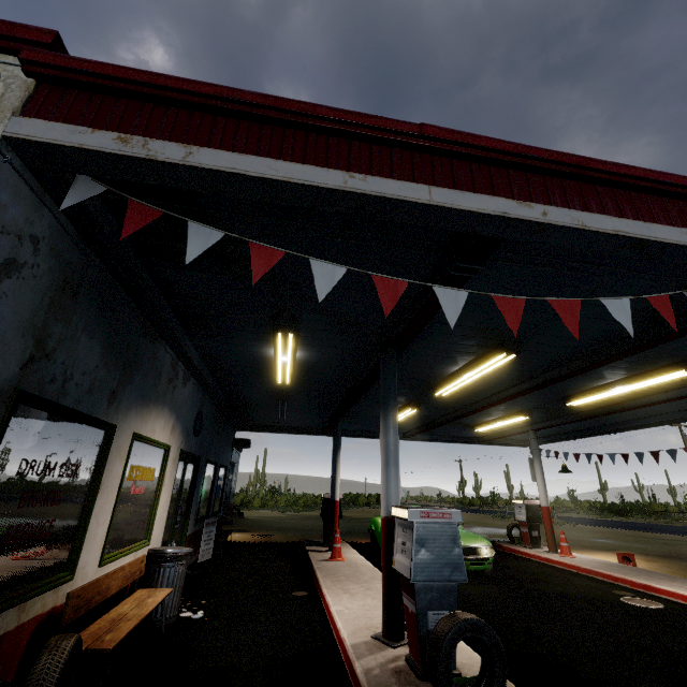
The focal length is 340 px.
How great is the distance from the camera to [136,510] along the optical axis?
5.20m

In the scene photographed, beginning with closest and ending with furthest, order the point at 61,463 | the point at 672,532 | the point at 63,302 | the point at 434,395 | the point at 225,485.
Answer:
the point at 63,302, the point at 61,463, the point at 434,395, the point at 225,485, the point at 672,532

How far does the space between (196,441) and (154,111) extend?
23.7 feet

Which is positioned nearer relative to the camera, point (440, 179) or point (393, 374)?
point (440, 179)

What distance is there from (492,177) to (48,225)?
3.71 m

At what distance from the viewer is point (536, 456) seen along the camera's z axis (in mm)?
12266

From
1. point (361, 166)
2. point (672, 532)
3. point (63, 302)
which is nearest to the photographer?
point (361, 166)

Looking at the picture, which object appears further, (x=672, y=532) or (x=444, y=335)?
(x=672, y=532)

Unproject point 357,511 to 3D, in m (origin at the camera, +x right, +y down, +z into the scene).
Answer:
(1.69, 19.55, 39.97)

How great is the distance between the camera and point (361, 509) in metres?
44.8

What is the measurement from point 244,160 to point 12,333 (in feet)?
6.97

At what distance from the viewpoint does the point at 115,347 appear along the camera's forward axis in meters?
4.00

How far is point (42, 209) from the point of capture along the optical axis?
2.70m

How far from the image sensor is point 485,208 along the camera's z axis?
279cm

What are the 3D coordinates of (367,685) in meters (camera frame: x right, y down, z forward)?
(0.23, 3.26, 3.28)

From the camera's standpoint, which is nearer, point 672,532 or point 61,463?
point 61,463

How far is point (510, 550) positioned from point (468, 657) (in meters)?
10.1

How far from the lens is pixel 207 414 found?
29.7ft

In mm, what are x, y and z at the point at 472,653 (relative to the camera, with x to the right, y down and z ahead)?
(1508, 3610, 4004)

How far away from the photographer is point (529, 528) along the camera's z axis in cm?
1202

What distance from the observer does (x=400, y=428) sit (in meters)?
14.5

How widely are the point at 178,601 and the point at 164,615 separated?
43 cm

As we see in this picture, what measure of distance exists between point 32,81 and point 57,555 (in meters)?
4.13
